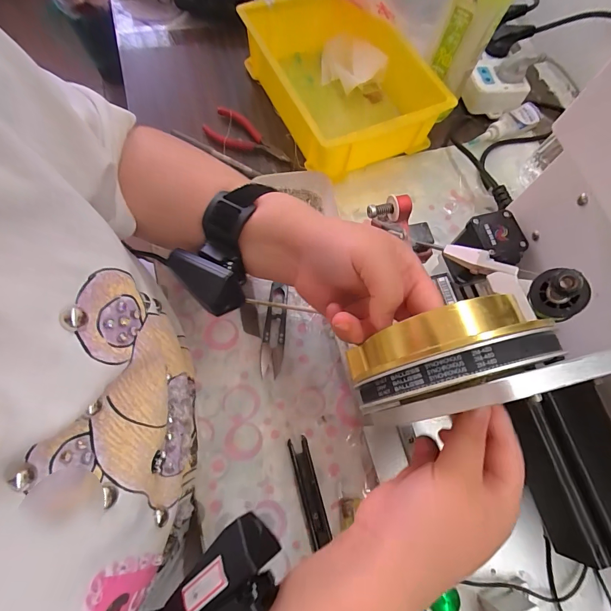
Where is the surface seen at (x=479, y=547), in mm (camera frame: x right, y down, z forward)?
(87, 121, 178)

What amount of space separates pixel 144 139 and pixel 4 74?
111 mm

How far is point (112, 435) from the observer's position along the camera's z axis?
219 millimetres

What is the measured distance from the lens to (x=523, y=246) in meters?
0.306

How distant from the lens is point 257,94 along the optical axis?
49.8cm

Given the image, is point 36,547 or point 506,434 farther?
point 506,434

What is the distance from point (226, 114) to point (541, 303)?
1.416 ft

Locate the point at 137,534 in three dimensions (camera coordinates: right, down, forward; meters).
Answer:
(-0.103, 0.141, 0.218)

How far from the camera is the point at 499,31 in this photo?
0.478m

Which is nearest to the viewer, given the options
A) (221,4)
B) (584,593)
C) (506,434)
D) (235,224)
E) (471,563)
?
(471,563)

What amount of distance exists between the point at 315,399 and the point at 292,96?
1.070ft

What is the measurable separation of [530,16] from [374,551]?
2.314ft

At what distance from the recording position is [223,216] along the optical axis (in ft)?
0.864

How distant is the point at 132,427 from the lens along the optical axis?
0.745ft

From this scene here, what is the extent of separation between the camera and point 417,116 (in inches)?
15.77

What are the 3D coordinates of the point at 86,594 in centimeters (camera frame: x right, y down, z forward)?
(-10.8, 14.2, 17.5)

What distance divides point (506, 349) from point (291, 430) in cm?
22.6

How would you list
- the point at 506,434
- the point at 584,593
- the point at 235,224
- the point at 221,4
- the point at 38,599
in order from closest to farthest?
the point at 38,599 < the point at 506,434 < the point at 235,224 < the point at 584,593 < the point at 221,4

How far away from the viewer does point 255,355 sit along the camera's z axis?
0.367 meters

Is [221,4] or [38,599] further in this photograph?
[221,4]

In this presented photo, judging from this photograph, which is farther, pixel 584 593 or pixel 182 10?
pixel 182 10

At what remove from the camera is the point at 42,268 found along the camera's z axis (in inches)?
7.25

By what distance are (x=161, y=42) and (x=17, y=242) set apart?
0.497m
